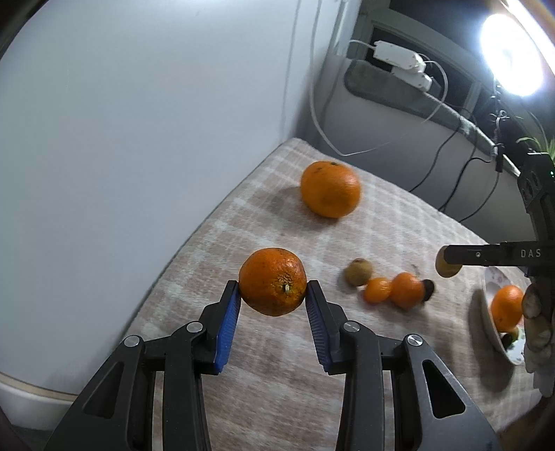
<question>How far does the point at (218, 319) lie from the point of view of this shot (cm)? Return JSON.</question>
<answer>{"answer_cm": 8.1}</answer>
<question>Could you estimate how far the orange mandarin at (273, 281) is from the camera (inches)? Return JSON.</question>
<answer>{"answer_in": 4.0}</answer>
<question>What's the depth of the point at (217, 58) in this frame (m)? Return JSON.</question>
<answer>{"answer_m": 0.113}</answer>
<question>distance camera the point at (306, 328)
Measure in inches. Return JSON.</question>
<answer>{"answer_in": 5.9}</answer>
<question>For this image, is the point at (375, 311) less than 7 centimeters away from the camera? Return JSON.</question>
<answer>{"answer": false}</answer>
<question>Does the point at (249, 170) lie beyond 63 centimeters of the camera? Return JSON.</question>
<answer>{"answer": false}</answer>
